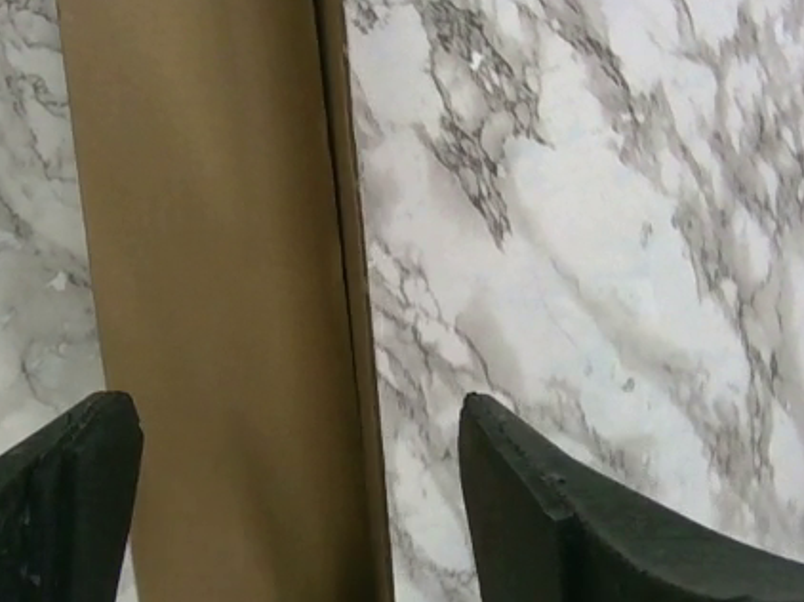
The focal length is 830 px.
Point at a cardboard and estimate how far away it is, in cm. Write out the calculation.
Position in the image: (199, 50)
Opposite edges: (95, 302), (362, 275)
Span in the image = sqrt((362 - 95)**2 + (302 - 275)**2) = 268 px
Real span ~ 6.3 cm
Distance from the camera = focal length * real span / span in the image = 830 * 6.3 / 268 = 19.5 cm
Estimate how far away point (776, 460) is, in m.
0.459
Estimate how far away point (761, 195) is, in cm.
44.7
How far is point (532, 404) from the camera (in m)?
0.421
